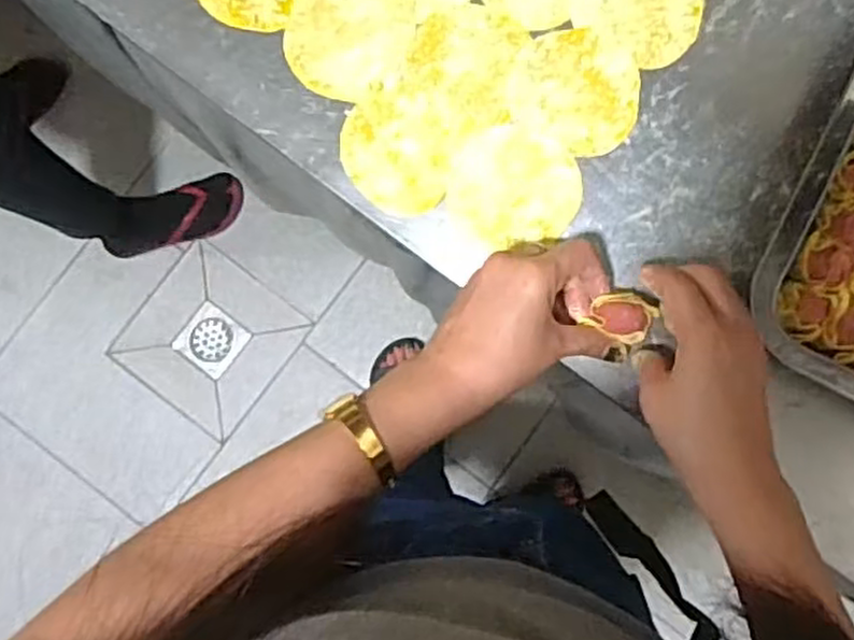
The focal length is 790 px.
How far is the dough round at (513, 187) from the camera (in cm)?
50.0
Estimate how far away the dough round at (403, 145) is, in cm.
50.6
